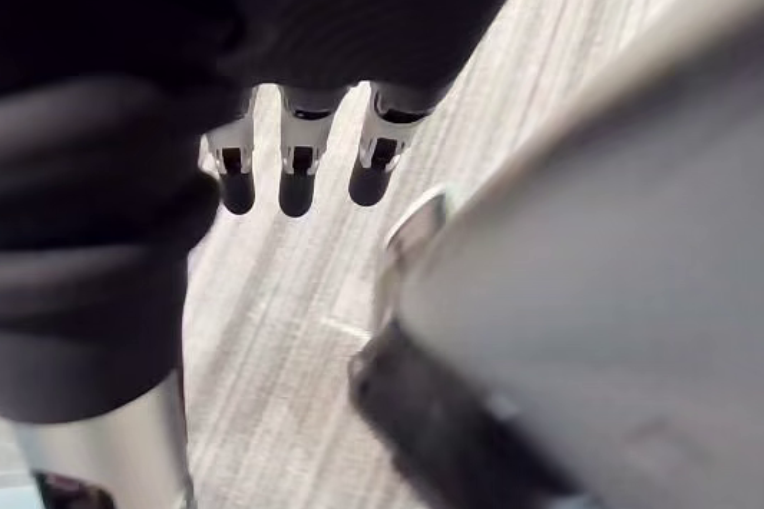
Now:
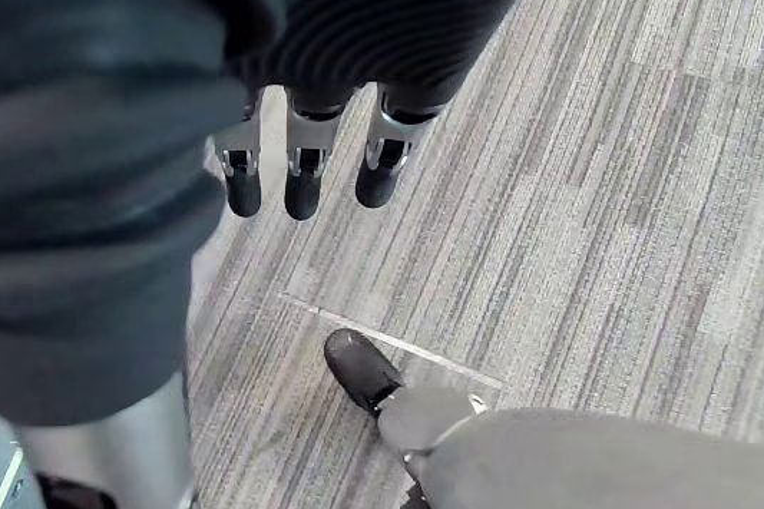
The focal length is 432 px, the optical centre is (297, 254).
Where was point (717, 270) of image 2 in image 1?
out of view
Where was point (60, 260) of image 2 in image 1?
on the gripper
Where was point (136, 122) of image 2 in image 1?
on the gripper
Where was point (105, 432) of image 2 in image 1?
on the gripper
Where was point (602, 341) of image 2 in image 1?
out of view
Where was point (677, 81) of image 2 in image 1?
out of view
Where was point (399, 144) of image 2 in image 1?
on the gripper
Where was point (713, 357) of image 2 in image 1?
out of view
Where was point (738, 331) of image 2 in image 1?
out of view
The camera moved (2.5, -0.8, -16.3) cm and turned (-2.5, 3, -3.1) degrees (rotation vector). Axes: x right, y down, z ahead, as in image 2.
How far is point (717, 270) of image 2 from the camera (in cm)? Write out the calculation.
In image 1: out of view, so can't triangulate
Depth by eye ≈ 49.1 cm
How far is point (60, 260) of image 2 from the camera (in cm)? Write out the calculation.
In image 1: it moves with the camera, so can't triangulate
Depth by eye ≈ 5.2 cm
